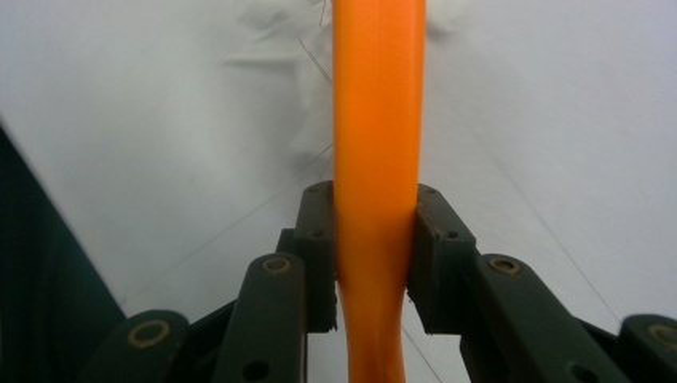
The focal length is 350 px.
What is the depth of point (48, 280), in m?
0.169
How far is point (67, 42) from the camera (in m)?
0.182
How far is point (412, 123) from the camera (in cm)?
8.4
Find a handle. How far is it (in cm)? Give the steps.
Position in the image: (376, 120)
Opposite edges: (334, 191), (417, 191)
Size in pixels = 417 - 334 = 83 px
True size ~ 2.1 cm
Distance = focal length * true size / size in pixels = 350 * 2.1 / 83 = 8.9 cm
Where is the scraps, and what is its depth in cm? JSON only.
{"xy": [278, 48], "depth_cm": 18.4}
